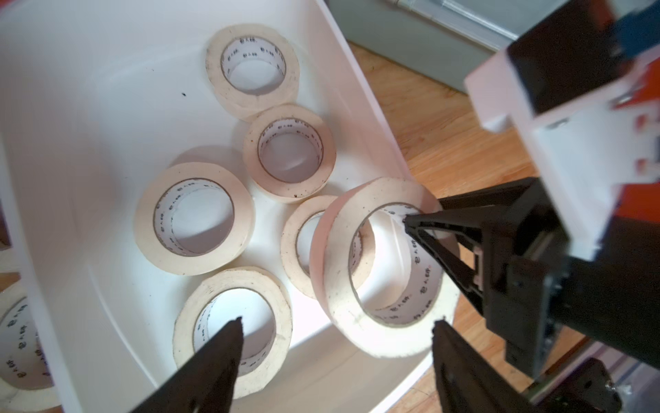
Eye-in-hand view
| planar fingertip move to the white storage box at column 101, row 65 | 278mm to the left; 98mm up. |
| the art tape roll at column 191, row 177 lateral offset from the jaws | 157mm to the left. |
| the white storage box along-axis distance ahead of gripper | 254mm. |
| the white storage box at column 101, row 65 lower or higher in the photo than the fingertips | Higher. |
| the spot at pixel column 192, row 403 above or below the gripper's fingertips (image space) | Below. |
